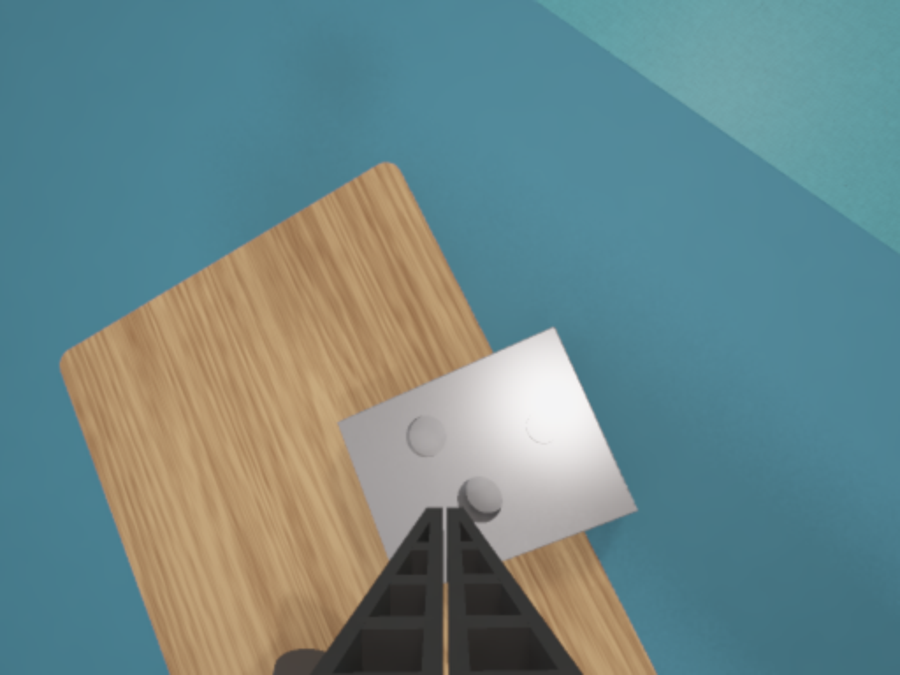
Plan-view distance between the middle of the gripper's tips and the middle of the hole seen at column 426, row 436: 3 centimeters
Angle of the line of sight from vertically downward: 13 degrees
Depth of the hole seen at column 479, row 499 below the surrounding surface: 2 centimeters
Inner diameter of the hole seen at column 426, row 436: 2 centimeters
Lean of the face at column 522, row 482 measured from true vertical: 90 degrees
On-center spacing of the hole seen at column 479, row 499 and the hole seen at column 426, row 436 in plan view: 3 centimeters
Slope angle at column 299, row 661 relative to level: 90 degrees
